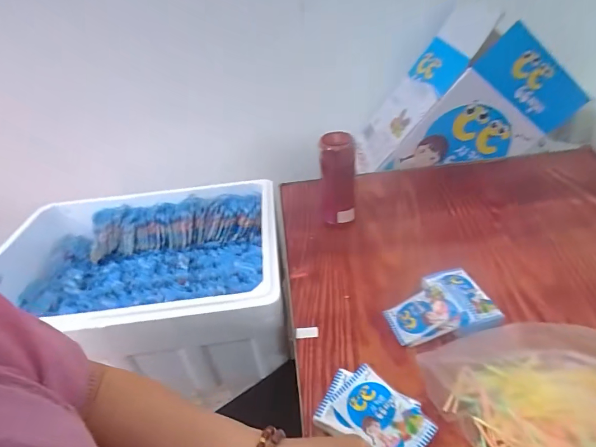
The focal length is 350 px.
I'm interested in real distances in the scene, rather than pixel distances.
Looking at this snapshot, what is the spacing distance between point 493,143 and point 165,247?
33.86 inches

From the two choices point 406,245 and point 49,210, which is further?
point 49,210

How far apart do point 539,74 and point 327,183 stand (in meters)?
0.535

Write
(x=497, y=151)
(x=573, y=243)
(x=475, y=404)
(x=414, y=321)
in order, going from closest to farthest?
(x=475, y=404), (x=414, y=321), (x=573, y=243), (x=497, y=151)

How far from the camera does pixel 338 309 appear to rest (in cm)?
54.1

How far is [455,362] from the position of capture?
44.1 centimetres

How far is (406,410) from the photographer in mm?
389

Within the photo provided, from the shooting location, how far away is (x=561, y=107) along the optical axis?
31.16 inches

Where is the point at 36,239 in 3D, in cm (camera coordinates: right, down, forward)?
(-63.3, 4.0, 86.5)

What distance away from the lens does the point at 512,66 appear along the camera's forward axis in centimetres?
72.4

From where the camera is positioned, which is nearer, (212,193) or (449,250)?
(449,250)

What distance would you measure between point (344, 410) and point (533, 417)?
0.678 ft

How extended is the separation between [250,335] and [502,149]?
0.755m

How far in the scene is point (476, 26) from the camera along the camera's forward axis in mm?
899

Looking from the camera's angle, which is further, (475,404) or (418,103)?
(418,103)

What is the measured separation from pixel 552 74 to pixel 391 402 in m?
0.776

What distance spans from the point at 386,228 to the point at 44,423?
0.602 meters

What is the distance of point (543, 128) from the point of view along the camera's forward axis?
83.4 cm

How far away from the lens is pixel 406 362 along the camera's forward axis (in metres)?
0.460

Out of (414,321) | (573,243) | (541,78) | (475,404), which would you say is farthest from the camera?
(541,78)

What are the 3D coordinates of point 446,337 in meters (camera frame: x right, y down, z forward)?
(0.204, 0.157, 0.467)

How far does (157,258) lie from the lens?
2.763ft

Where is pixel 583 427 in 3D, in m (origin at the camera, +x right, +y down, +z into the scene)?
(0.296, 0.212, 0.346)
